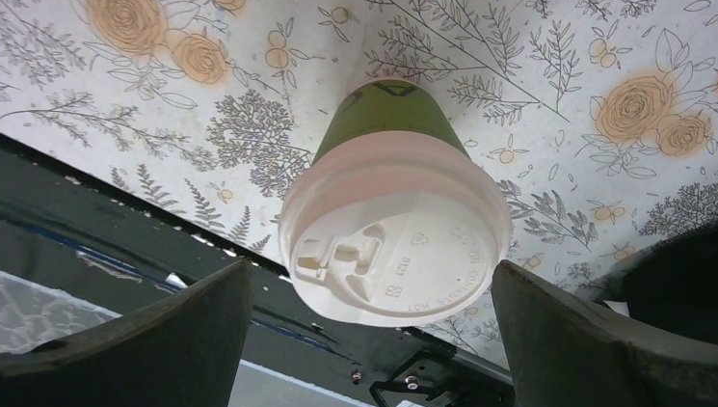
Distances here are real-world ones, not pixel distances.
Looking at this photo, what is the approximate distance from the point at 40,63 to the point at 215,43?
10.2 cm

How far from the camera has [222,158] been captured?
27.4cm

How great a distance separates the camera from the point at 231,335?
12.6 cm

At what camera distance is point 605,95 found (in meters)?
0.239

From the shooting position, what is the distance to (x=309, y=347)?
379mm

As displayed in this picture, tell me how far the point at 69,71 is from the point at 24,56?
0.076 ft

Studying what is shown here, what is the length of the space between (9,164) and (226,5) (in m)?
0.188

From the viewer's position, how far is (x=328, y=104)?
0.250 m

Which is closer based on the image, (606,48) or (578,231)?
(606,48)

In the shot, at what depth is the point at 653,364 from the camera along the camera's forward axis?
2.38 inches

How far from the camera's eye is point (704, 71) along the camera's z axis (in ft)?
0.752

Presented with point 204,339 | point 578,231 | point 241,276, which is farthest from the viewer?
point 578,231

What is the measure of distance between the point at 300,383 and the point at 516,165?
0.303 metres

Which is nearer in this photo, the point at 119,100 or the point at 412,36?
the point at 412,36

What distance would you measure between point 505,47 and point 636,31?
69 millimetres

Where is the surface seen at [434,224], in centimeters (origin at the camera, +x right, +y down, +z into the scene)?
(2.7, 0.7, 14.6)

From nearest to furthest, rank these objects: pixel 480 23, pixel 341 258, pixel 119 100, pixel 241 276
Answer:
pixel 241 276
pixel 341 258
pixel 480 23
pixel 119 100

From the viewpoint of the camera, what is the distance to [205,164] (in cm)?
27.7

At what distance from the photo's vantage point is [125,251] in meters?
0.324

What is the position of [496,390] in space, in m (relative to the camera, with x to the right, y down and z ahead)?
(0.137, 0.185, 0.401)

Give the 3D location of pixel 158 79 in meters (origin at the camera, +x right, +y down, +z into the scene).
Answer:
(-0.115, -0.071, 0.245)

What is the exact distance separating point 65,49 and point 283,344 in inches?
10.77

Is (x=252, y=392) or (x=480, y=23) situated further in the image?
(x=252, y=392)
